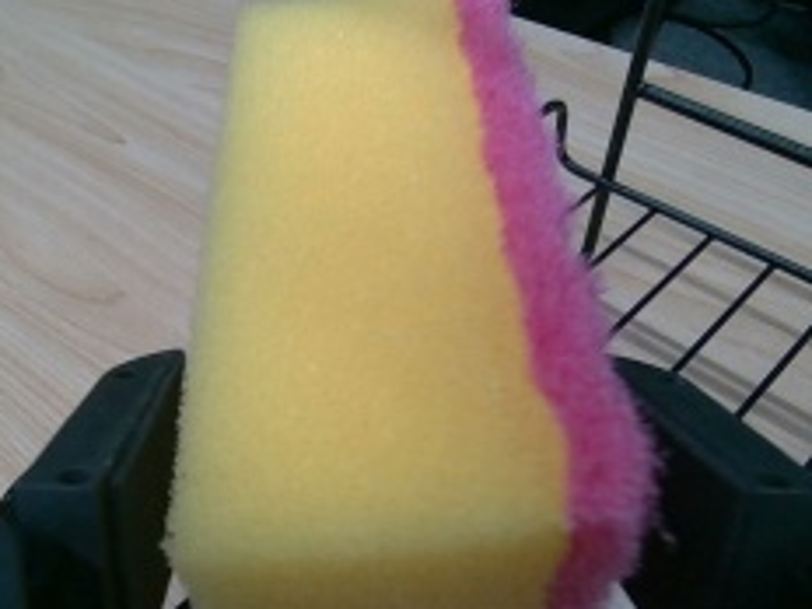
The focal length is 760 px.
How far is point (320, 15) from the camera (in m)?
0.074
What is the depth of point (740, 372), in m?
0.223
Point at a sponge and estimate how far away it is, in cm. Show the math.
Location: (411, 498)
Endpoints: (187, 386), (617, 386)
Size in the image = 617 - 187 = 430 px
Real size ≈ 2.4 cm
Distance = focal length · real size / size in the image = 760 · 2.4 / 430 = 4.2 cm
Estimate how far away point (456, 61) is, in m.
0.069
